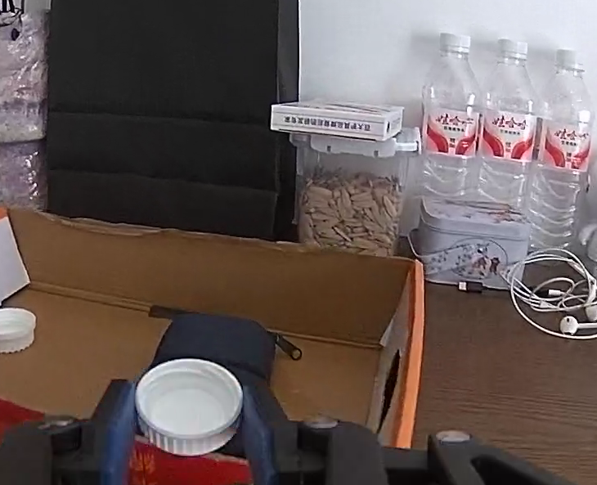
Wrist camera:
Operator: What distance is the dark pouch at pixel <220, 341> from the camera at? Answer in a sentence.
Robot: Its depth is about 36.2 cm.
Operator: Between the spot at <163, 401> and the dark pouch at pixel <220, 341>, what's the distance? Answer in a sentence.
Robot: I get 22.4 cm.
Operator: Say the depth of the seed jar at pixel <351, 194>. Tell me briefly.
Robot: 56.4 cm.
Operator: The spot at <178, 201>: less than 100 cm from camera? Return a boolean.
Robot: True
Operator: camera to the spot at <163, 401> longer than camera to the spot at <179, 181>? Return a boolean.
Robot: False
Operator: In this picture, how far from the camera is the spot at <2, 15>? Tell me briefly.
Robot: Depth: 55.8 cm.
